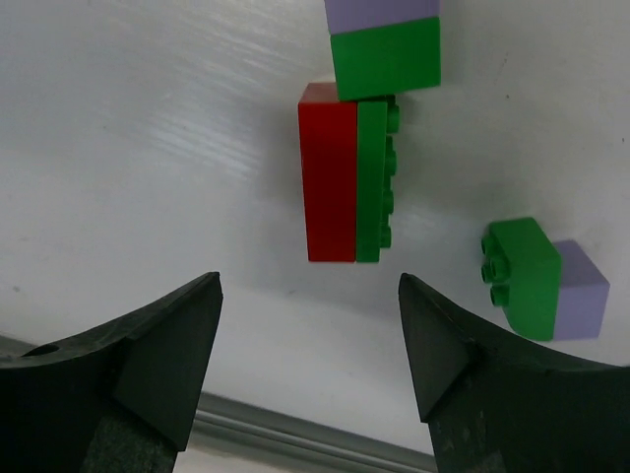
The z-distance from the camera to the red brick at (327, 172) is 13.5 cm.
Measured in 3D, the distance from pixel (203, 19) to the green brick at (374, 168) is 8.2 cm.
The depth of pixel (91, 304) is 22.2 cm.
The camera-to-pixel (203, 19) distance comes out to 13.8 cm.
